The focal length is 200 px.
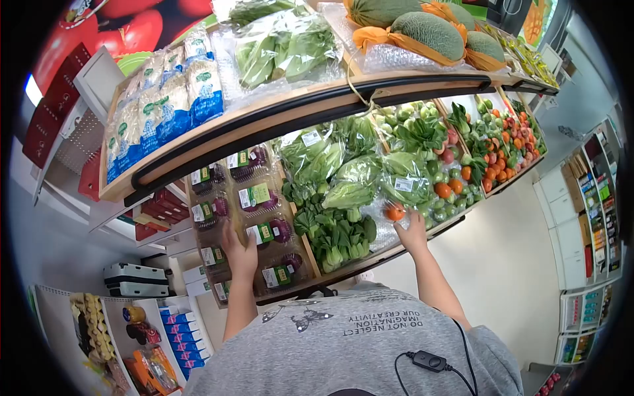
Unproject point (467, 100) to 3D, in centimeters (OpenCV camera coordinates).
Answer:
(79.2, -50.9, 80.7)

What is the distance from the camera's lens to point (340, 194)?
0.62m

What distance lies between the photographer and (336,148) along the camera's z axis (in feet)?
2.20

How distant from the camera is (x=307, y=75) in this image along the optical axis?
33.3 centimetres

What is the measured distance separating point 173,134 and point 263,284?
0.52 metres

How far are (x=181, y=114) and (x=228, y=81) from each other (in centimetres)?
11.2

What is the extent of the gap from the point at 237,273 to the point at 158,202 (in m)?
0.64

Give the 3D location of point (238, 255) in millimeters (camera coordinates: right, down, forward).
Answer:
(-175, 129, 388)

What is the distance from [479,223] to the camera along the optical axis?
51.57 inches

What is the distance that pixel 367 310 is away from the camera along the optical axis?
0.675 ft

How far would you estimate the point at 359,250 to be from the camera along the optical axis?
627 mm

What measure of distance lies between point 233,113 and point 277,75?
0.10 m

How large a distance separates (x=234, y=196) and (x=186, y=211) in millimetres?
395

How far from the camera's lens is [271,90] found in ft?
0.91

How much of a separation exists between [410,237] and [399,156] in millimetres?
296

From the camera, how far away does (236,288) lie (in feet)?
1.18

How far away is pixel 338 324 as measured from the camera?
0.644 feet

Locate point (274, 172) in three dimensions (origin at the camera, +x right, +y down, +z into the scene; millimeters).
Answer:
(-163, -75, 687)
